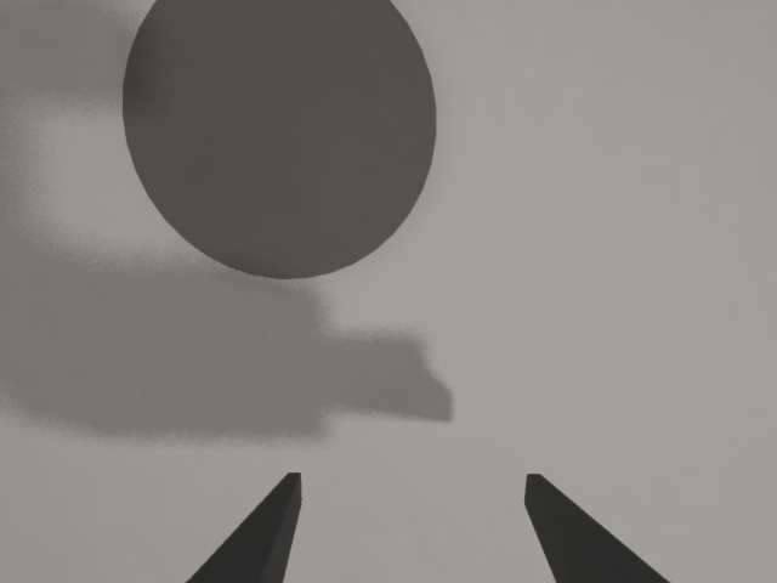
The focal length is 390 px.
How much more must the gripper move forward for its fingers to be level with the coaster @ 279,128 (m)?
0.032m

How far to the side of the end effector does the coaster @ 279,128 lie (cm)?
left 4.1cm

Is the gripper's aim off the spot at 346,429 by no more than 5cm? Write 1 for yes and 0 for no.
1

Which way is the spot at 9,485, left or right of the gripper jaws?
left

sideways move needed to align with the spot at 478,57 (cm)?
right 2.1cm

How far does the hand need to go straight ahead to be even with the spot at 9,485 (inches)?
1.4in

